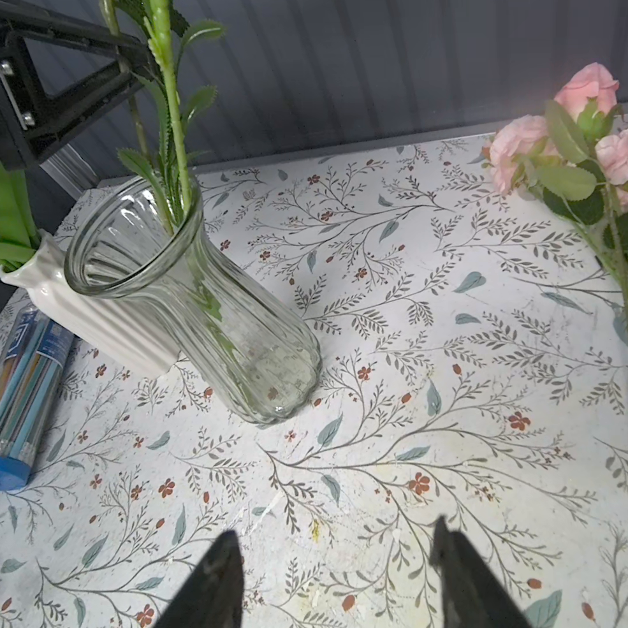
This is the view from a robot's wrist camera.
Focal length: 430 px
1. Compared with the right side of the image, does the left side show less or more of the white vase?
more
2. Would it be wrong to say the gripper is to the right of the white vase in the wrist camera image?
no
